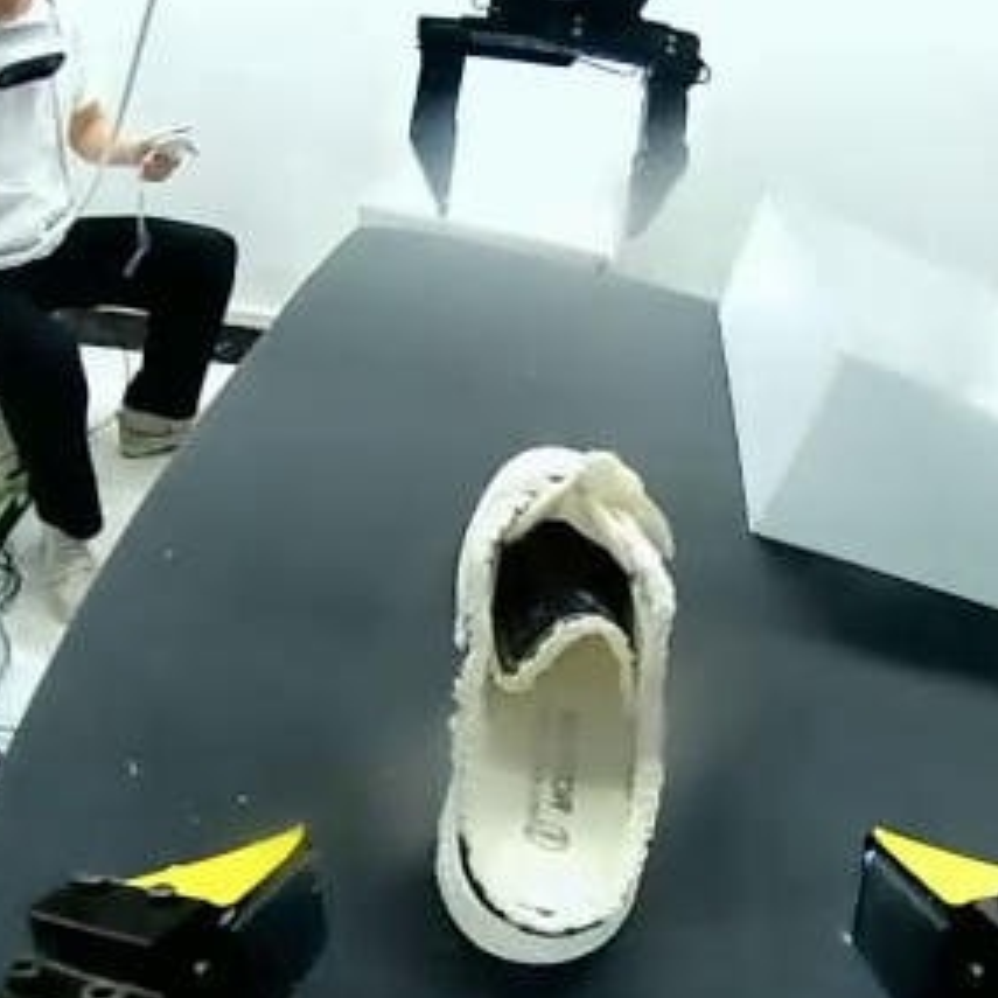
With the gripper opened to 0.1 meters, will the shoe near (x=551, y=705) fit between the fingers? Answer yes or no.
Yes.
